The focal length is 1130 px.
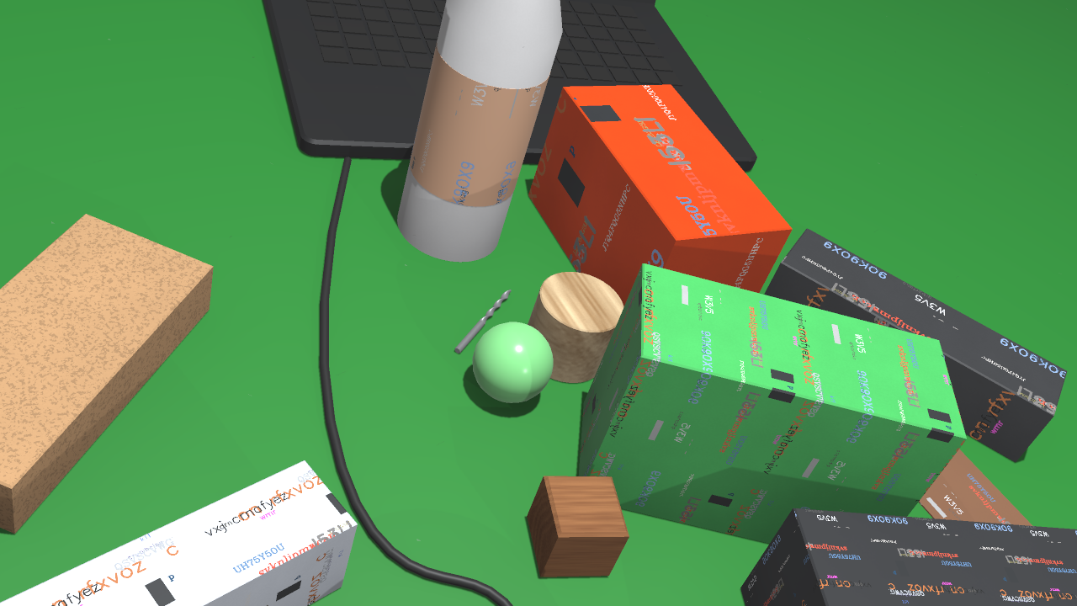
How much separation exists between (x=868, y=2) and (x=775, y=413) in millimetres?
707

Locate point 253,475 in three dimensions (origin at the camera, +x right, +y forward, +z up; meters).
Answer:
(-0.124, 0.493, -0.075)

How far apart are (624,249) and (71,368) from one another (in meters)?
0.282

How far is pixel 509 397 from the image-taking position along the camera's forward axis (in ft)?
1.792

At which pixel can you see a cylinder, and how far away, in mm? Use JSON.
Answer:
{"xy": [575, 322], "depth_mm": 563}

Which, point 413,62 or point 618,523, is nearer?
point 618,523

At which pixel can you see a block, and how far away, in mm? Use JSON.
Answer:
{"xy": [576, 526], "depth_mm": 477}

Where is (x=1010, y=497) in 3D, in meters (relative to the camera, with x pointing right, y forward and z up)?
(0.254, 0.610, -0.105)

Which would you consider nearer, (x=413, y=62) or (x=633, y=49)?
(x=413, y=62)

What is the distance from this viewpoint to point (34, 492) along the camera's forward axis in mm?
445

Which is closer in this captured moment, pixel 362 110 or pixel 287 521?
pixel 287 521

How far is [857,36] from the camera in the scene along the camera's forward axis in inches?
39.59

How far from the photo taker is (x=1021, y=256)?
0.799 m

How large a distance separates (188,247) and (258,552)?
0.737 ft

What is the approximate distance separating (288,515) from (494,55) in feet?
0.801

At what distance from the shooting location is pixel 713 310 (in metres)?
0.502

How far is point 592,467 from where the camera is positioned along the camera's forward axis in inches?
20.27

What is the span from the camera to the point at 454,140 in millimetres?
582

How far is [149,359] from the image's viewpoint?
50.7 cm
